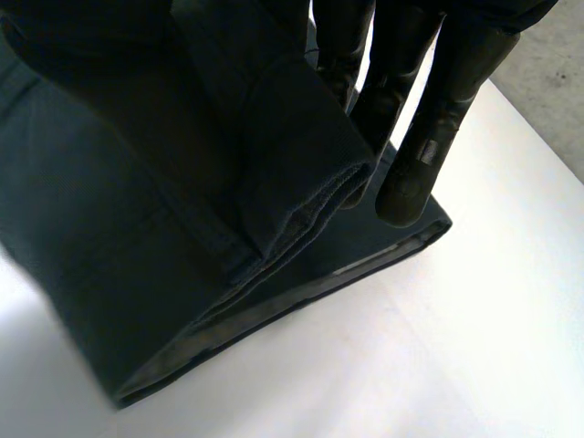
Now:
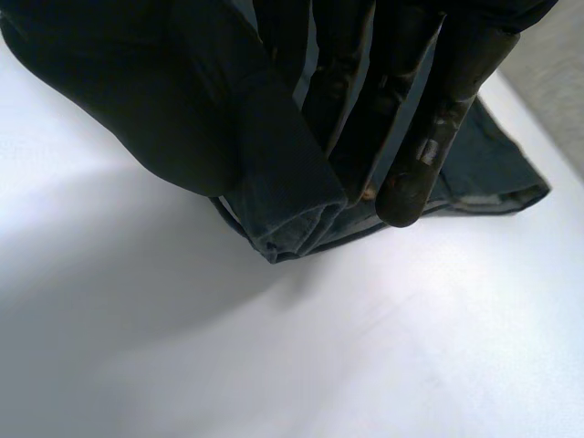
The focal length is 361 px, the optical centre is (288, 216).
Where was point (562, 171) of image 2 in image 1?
[528, 137]
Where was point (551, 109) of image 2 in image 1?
[515, 81]
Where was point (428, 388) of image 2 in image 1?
[387, 315]
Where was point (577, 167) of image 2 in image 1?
[543, 133]
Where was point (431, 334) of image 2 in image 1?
[389, 276]
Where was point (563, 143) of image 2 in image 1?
[529, 112]
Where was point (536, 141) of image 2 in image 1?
[502, 113]
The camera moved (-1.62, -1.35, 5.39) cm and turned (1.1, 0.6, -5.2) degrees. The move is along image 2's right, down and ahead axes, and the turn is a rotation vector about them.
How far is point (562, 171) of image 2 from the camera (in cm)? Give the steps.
In image 1: (528, 137)
Lens distortion: small
With the camera's turn undone = (528, 137) rotated by (-1.1, -0.6, 5.2) degrees = (528, 166)
Shift in x = 528 - 562 = -34 px
Pixels from centre = 528 - 288 = 240 px
Depth = (focal length * move right - pixels from centre * move ahead) / shift = (361 * (-1.62) - 240 * 5.39) / (-34) = (-584.82 - 1293.6) / (-34) = -1878.42 / (-34) = 55.2 cm
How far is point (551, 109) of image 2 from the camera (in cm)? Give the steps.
In image 1: (515, 81)
Lens distortion: small
With the camera's turn undone = (515, 81) rotated by (-1.1, -0.6, 5.2) degrees = (519, 110)
Shift in x = 519 - 551 = -32 px
Pixels from centre = 519 - 288 = 231 px
Depth = (focal length * move right - pixels from centre * move ahead) / shift = (361 * (-1.62) - 231 * 5.39) / (-32) = (-584.82 - 1245.09) / (-32) = -1829.91 / (-32) = 57.2 cm
